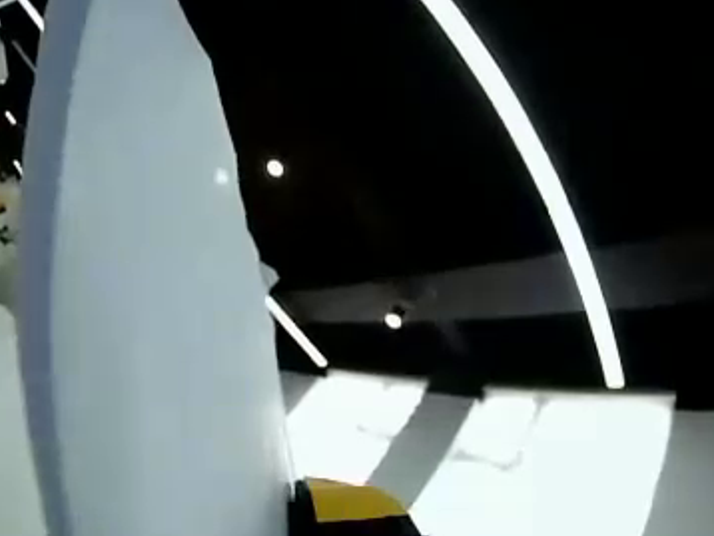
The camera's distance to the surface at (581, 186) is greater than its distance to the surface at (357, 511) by 6.7 feet.
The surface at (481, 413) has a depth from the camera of 10.9 feet.
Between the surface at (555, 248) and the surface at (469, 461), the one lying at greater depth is the surface at (469, 461).
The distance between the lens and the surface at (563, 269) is 7.9 feet.
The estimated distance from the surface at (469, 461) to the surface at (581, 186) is 7.0 feet.
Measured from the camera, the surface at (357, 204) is 10.2 feet away.
